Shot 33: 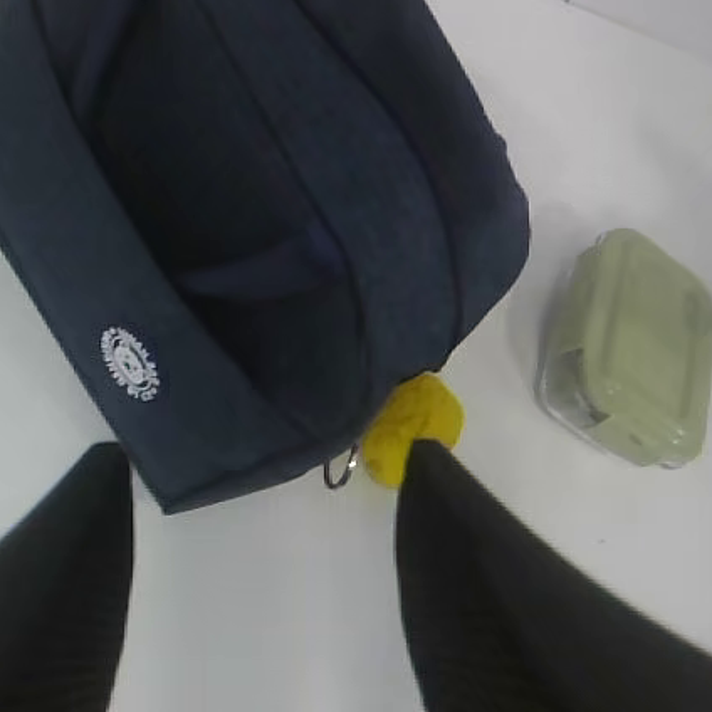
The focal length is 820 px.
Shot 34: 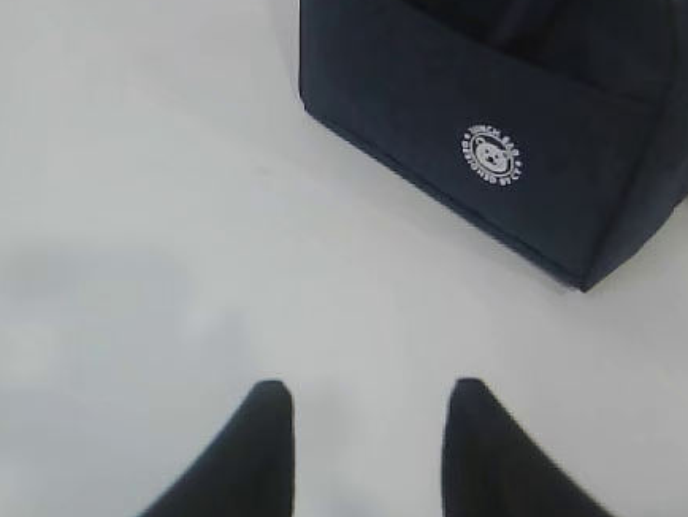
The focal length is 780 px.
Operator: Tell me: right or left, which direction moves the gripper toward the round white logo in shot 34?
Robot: right
